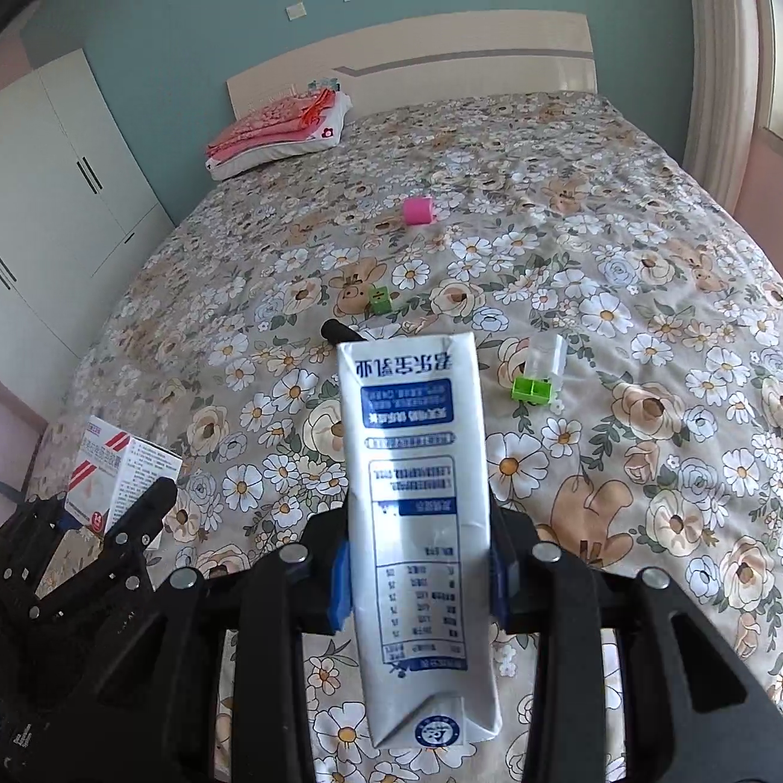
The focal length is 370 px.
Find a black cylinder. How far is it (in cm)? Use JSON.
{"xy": [335, 330], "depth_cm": 51.3}
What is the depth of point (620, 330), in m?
0.45
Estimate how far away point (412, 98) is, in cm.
130.8
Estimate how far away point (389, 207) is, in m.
0.77
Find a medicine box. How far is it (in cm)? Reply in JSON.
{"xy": [115, 476], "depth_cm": 12.6}
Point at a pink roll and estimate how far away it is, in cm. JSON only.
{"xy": [420, 211], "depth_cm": 66.6}
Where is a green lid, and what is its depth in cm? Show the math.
Pixel: (534, 386)
Opposite edges: (511, 388), (553, 393)
Apparent span = √((553 − 511)² + (393 − 388)²) = 42 px
Real span ≈ 4.9 cm
Distance = focal length × real span ÷ apparent span = 370 × 4.9 ÷ 42 = 43.2 cm
